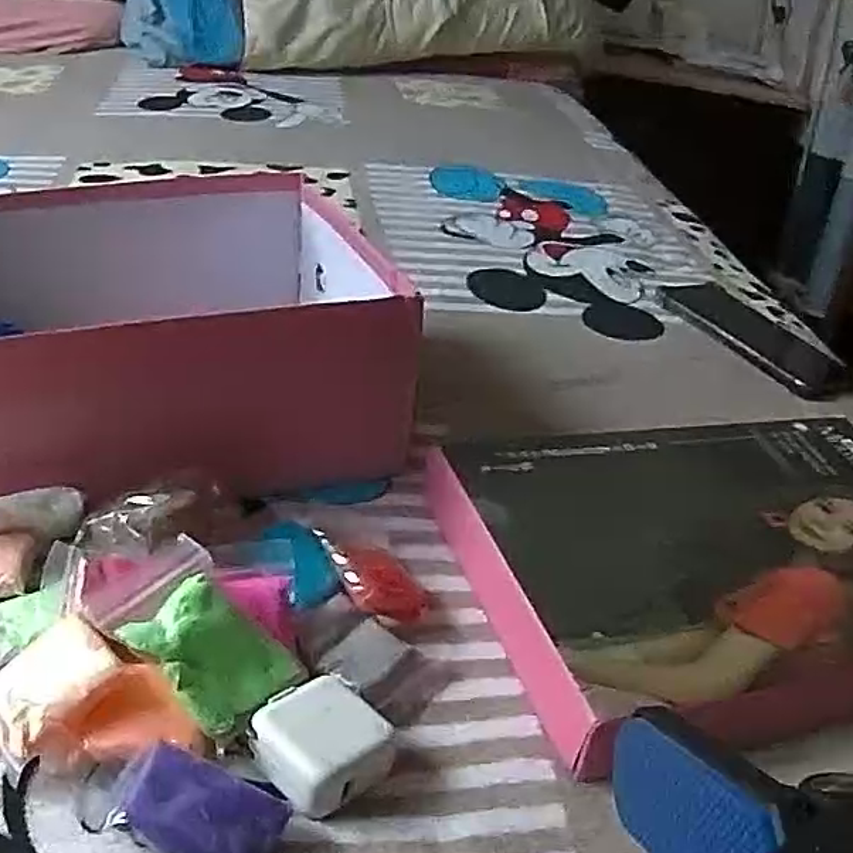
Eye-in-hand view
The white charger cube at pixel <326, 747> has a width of 0.049 m.
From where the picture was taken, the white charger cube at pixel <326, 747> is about 0.387 m away.
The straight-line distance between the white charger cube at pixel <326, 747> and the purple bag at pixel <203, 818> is 0.054 m.
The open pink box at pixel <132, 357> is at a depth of 0.489 m.
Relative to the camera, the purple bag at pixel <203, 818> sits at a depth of 0.365 m.
